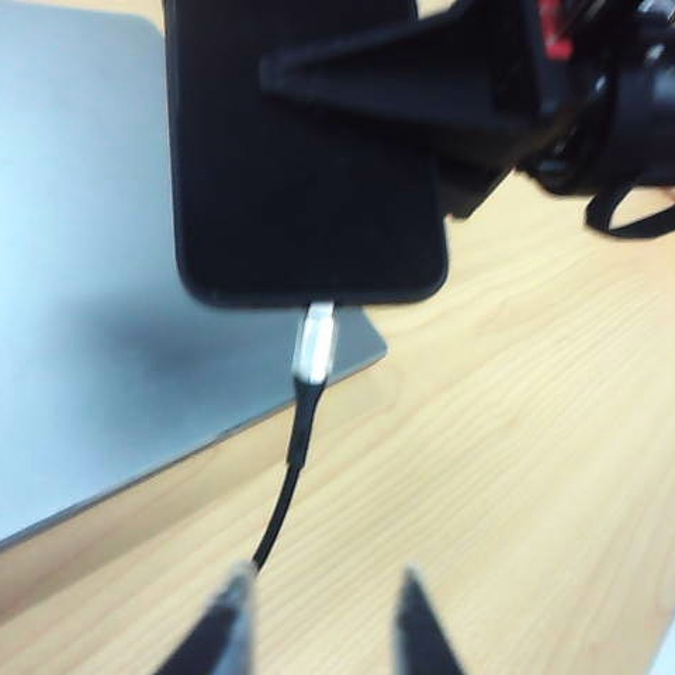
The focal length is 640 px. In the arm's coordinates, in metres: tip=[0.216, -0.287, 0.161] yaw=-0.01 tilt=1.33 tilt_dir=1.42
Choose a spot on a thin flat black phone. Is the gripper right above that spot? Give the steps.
Thin flat black phone: at (298, 141)
Going straight down, the gripper lands: below the image
Error right in the image ≈ -0.017 m
Error up in the image ≈ 0.135 m
Image right, in the arm's axes = (cos(yaw), sin(yaw)) = (cos(-0.01), sin(-0.01)) = (1.000, -0.010)
Image up, in the arm's axes = (-sin(yaw), cos(yaw)) = (0.010, 1.000)
Move = error right * image right + error up * image up = -0.017 * (1.000, -0.010) + 0.135 * (0.010, 1.000) = (-0.016, 0.135) m
Goal = tip + move = (0.216, -0.287) + (-0.016, 0.135) = (0.200, -0.152) m
Length of the move = sqrt((-0.016)^2 + 0.135^2) = 0.136 m
Lined up (within 0.02 m)? 0.136 >= 0.02, so no
